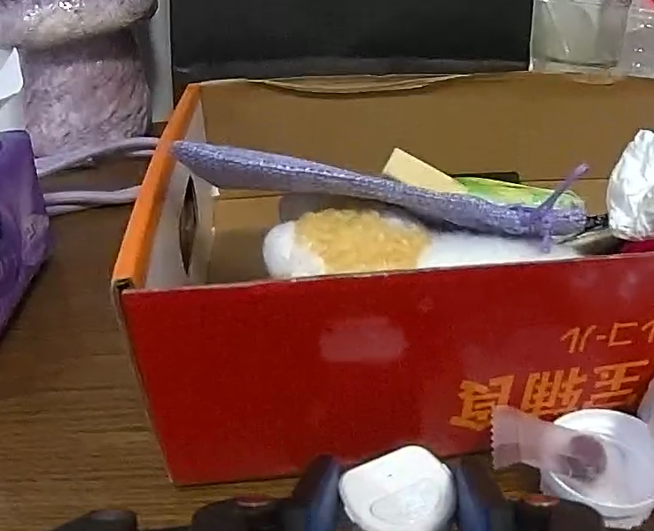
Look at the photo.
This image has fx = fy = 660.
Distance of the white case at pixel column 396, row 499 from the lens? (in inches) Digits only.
5.4
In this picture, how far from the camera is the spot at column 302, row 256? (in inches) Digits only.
8.2
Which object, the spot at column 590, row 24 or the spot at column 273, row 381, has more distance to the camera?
spot at column 590, row 24
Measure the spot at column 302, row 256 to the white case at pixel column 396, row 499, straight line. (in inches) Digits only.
3.7
